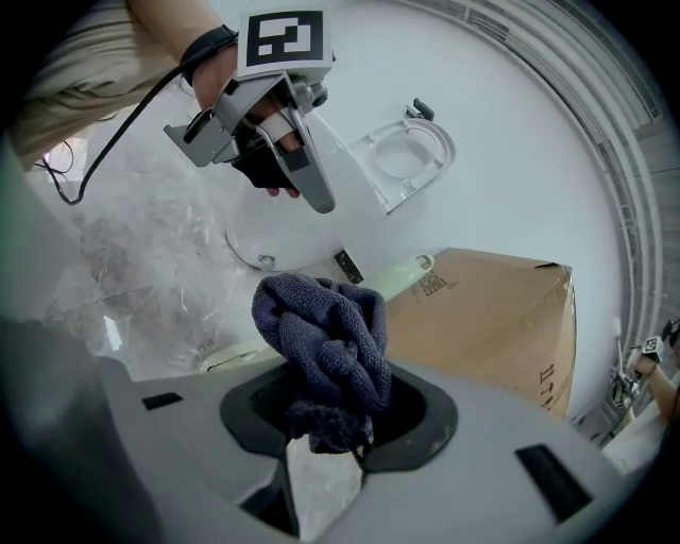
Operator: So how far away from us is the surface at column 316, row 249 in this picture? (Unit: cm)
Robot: about 57 cm
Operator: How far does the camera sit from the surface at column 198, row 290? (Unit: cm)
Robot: about 30 cm
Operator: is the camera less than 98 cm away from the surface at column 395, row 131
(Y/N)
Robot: Y
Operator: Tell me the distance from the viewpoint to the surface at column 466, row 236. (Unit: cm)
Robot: about 81 cm
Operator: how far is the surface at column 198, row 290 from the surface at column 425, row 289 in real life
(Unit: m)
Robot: about 0.65 m
